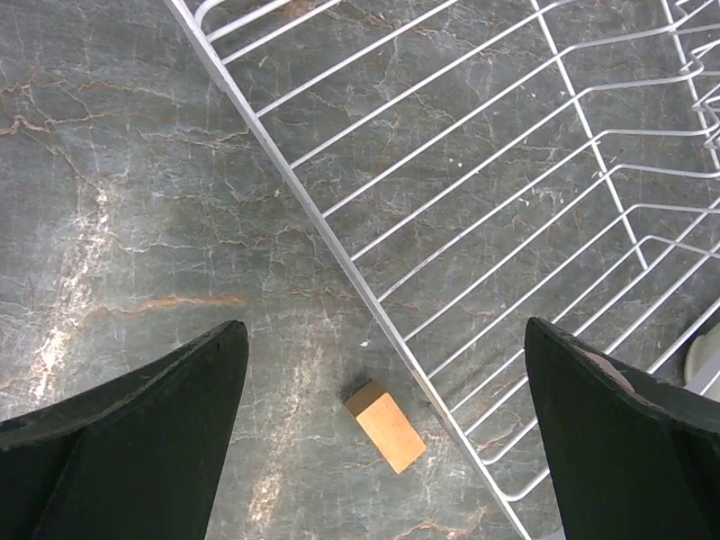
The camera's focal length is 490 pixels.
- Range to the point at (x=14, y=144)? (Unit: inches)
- 9.4 inches
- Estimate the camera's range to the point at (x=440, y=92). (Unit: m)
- 0.308 metres
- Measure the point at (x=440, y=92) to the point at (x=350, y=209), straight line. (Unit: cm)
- 9.6 centimetres
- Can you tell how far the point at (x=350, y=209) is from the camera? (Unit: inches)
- 11.7 inches
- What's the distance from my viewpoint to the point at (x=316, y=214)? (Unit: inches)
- 10.9 inches
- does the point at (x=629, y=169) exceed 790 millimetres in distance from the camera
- nope
